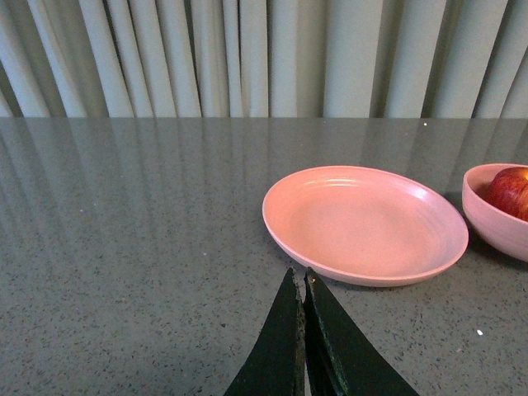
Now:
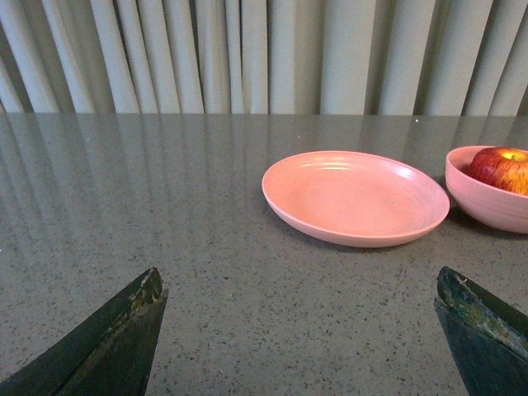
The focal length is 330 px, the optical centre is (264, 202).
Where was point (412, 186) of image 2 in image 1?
[426, 210]
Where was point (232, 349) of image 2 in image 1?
out of view
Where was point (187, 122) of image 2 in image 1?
[184, 127]
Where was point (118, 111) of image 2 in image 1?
[111, 115]
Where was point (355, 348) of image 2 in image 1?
out of view
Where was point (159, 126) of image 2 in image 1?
[154, 132]
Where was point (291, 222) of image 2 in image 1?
[295, 257]
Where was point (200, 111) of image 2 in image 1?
[198, 115]
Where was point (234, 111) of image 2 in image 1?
[233, 115]
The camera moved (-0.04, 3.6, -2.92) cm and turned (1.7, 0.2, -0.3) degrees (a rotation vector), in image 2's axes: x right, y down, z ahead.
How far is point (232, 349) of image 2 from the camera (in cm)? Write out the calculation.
Same point in image 1: out of view, so can't triangulate
Estimated depth ≈ 21.1 cm
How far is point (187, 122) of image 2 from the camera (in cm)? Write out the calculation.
Same point in image 1: (184, 127)
Lens distortion: small
With the camera's turn undone = (184, 127) rotated by (-1.7, -0.2, 0.3) degrees = (184, 137)
Disparity in y = 137 - 122 = 15 px
Pixels from centre = 137 - 202 = -65 px
Depth = (focal length × move down - pixels from centre × move ahead) / disparity = (330 × 3.6 - (-65) × (-2.92)) / 15 = (1188 - 189.8) / 15 = 998.2 / 15 = 66.5 cm
